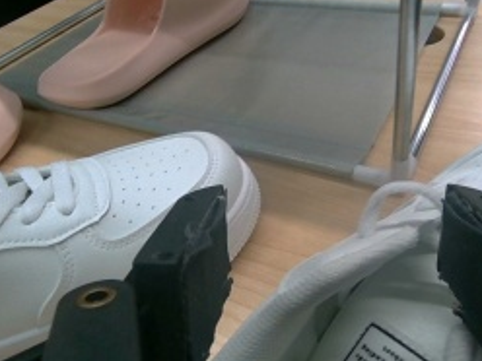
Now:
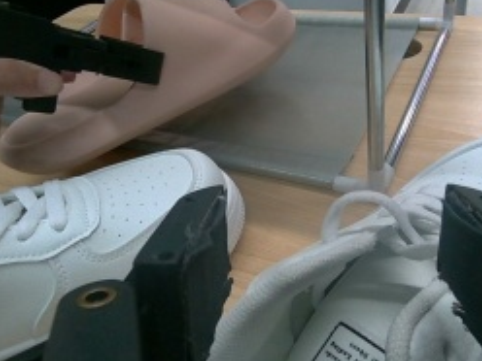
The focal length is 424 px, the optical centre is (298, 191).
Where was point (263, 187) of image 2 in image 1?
[279, 175]
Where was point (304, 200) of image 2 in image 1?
[322, 190]
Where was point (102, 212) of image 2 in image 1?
[112, 196]
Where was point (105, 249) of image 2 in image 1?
[116, 235]
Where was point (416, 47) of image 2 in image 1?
[439, 34]
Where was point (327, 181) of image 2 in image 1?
[346, 171]
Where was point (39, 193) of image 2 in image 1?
[46, 174]
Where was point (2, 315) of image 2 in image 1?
[5, 302]
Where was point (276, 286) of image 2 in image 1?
[313, 285]
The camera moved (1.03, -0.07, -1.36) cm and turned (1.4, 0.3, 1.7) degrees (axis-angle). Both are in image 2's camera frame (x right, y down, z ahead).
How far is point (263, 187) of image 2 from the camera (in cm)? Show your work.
Match in image 1: (279, 175)
Lens distortion: small
Without the rotation = (279, 175) rotated by (-1.4, -0.3, -1.7) degrees = (276, 186)
Parallax in x = 276 − 263 = 13 px
Pixels from centre = 276 − 298 = -22 px
Depth = (focal length × move right − pixels from centre × move ahead) ÷ parallax = (424 × 1.03 − (-22) × (-1.36)) ÷ 13 = (436.72 − 29.92) ÷ 13 = 406.8 ÷ 13 = 31.3 cm
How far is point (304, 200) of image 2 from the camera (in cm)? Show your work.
Match in image 1: (322, 190)
Lens distortion: small
Without the rotation = (322, 190) rotated by (-1.4, -0.3, -1.7) degrees = (320, 200)
Parallax in x = 320 − 304 = 16 px
Pixels from centre = 320 − 298 = 22 px
Depth = (focal length × move right − pixels from centre × move ahead) ÷ parallax = (424 × 1.03 − 22 × (-1.36)) ÷ 16 = (436.72 − (-29.92)) ÷ 16 = 466.64 ÷ 16 = 29.2 cm
